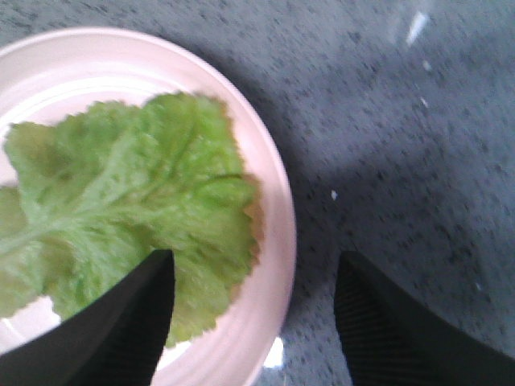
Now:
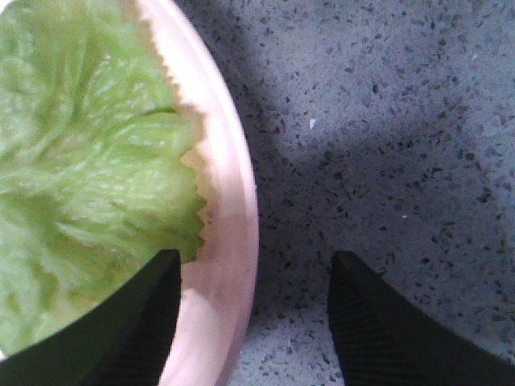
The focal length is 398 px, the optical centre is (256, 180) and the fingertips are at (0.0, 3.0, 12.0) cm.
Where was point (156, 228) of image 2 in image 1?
[217, 257]
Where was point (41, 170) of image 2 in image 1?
[144, 208]
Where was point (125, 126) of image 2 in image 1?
[206, 184]
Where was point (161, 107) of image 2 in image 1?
[230, 173]
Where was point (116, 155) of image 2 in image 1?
[199, 202]
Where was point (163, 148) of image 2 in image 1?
[232, 200]
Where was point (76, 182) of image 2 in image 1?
[167, 219]
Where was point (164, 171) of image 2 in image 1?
[230, 217]
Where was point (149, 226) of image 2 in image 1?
[212, 255]
